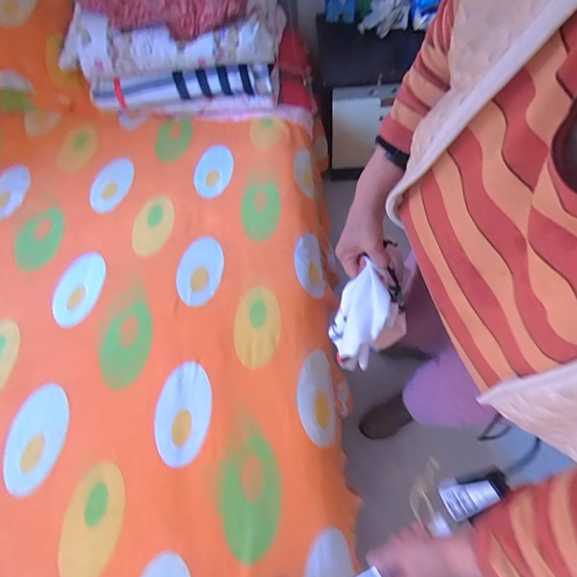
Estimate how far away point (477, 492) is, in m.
0.39
